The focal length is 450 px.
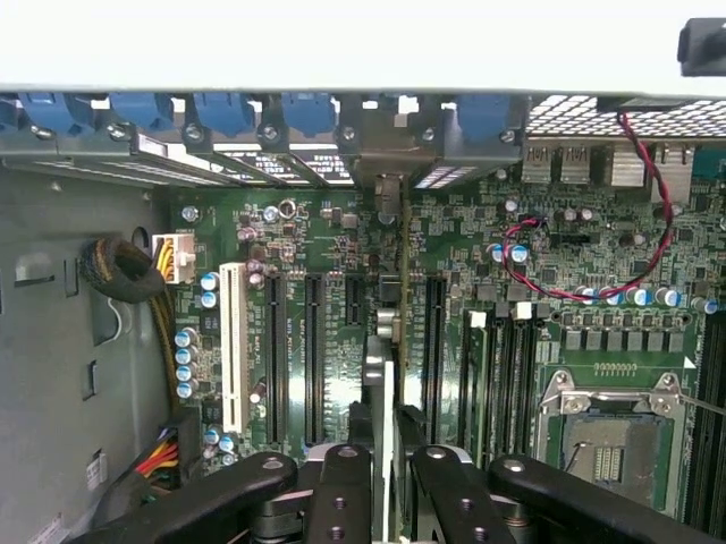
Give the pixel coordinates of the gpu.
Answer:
[391, 339]

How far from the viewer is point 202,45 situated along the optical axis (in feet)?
0.241

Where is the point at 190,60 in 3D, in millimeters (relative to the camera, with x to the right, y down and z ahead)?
(-29, -36, 74)

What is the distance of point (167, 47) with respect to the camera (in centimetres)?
7.4

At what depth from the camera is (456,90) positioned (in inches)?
2.93

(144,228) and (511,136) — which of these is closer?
(511,136)

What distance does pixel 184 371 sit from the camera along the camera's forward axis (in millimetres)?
231

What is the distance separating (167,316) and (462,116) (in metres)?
0.186

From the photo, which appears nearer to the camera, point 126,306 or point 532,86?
point 532,86

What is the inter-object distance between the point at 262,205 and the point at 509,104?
0.145 meters

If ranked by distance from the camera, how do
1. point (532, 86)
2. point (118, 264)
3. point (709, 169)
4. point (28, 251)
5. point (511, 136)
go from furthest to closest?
point (709, 169), point (118, 264), point (28, 251), point (511, 136), point (532, 86)

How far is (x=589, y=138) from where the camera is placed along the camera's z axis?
0.601 feet

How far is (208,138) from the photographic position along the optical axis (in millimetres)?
117

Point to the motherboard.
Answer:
[547,280]

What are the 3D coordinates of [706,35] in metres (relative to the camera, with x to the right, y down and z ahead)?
(0.056, -0.039, 0.072)

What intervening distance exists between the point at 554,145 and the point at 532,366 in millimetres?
110

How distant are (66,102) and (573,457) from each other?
0.860 ft

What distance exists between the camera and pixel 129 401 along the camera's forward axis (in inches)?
8.13

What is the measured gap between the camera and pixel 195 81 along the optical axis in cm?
7.5
